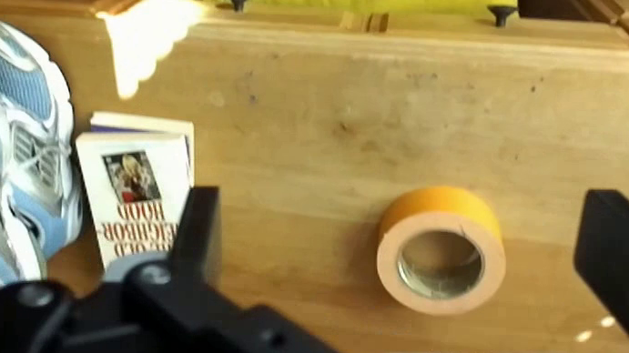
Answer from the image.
Q: how far apart the surface at column 293, row 122 and the surface at column 268, row 146
I need it in inches.
A: 1.5
Q: Range to the surface at column 330, row 92 (inches)?
A: 24.7
Q: please estimate depth for the surface at column 293, row 122
I need it in inches.
A: 25.5
Q: I want to know how far the surface at column 268, row 146 is from the camera. I need it in inches.
A: 26.0
